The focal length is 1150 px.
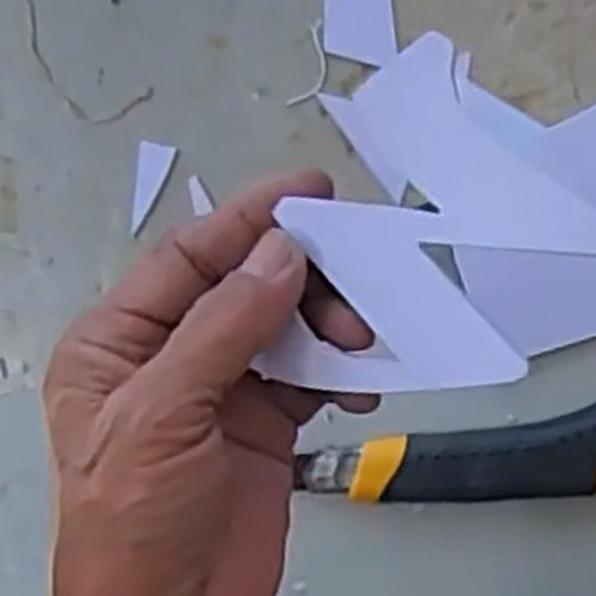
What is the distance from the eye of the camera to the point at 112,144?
1.795 feet

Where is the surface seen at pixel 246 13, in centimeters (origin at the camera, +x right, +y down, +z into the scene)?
(-2.4, -13.6, 54.6)

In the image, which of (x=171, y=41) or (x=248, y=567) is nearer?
(x=248, y=567)

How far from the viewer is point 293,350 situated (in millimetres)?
335

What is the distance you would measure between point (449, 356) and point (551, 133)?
24.3 centimetres

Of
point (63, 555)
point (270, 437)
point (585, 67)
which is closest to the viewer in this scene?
point (63, 555)

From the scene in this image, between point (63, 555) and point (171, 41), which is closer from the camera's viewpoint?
point (63, 555)

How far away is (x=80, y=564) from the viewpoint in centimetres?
30.8

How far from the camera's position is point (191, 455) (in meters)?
0.305

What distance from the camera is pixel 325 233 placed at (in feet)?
1.076

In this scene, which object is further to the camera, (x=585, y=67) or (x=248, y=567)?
(x=585, y=67)

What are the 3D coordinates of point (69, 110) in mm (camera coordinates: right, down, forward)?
(-108, -89, 549)

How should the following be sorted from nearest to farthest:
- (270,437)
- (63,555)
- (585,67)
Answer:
(63,555) < (270,437) < (585,67)

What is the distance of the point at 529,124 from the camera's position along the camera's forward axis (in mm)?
523

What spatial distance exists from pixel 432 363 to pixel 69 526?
0.342 ft

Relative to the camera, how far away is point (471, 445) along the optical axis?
1.664ft

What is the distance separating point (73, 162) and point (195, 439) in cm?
27.4

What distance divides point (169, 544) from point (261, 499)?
46 mm

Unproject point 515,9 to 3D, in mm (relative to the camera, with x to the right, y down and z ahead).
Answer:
(103, -136, 531)

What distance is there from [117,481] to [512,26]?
0.323m

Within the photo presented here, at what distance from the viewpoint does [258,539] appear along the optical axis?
338mm

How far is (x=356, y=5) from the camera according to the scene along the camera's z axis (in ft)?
1.751

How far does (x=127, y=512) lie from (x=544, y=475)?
0.828ft
